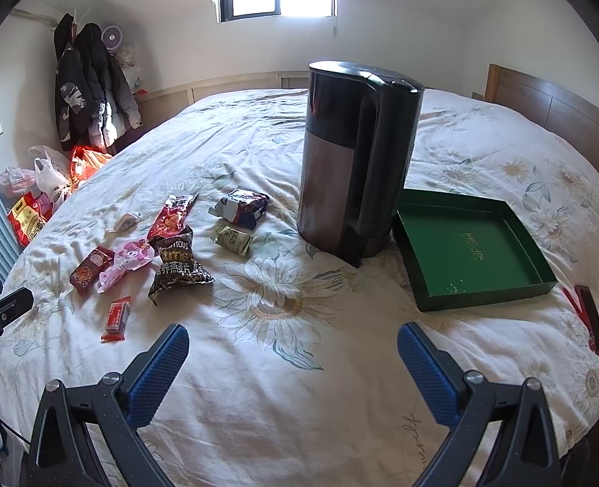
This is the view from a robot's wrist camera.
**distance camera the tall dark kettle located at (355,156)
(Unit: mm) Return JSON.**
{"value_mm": 235}

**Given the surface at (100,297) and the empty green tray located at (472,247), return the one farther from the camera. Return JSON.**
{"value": "empty green tray located at (472,247)"}

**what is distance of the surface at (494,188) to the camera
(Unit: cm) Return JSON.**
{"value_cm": 45.5}

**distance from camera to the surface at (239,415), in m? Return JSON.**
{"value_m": 0.160}

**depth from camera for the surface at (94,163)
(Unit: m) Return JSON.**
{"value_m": 1.173}

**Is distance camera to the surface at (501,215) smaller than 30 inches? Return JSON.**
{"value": true}

